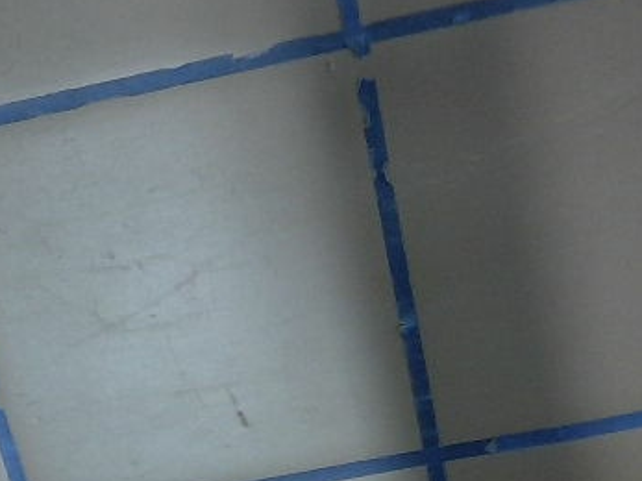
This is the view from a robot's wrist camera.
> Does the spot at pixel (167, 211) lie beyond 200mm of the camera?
Yes.
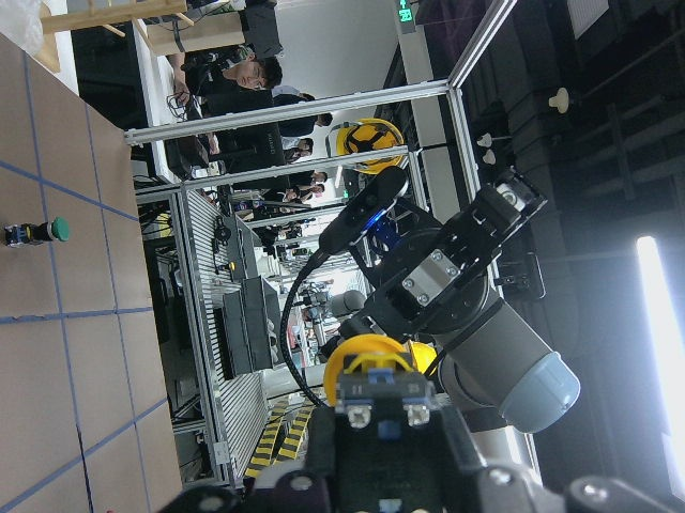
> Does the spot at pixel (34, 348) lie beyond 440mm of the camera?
Yes.
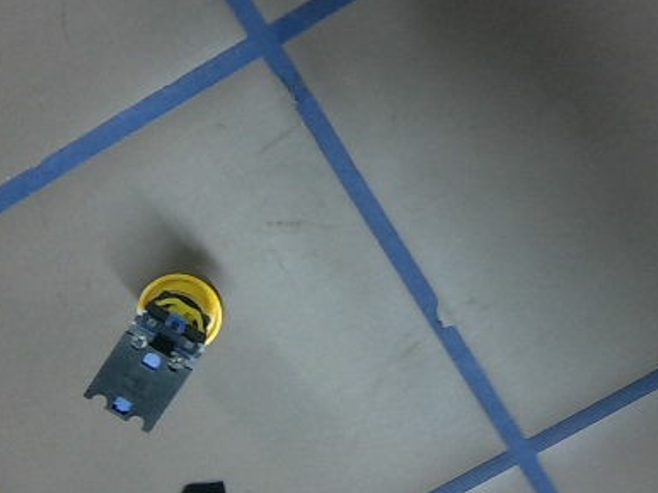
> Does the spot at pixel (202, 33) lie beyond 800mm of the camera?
No.
